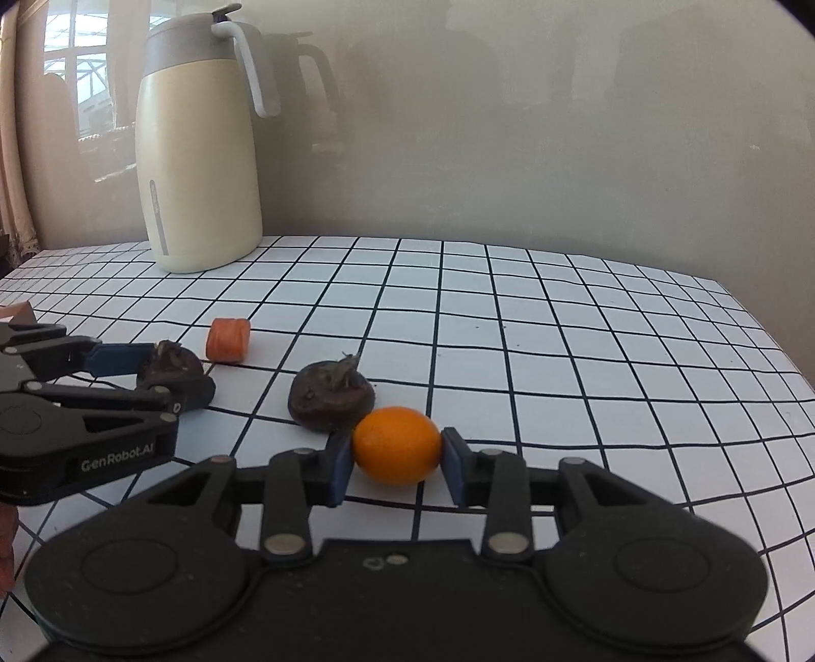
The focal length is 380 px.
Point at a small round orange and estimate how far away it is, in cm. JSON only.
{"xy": [397, 444], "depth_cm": 12.8}
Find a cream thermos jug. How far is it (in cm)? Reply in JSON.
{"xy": [196, 168], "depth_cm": 29.1}
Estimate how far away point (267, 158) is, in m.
0.402
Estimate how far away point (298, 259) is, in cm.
36.8
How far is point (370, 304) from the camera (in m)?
0.295
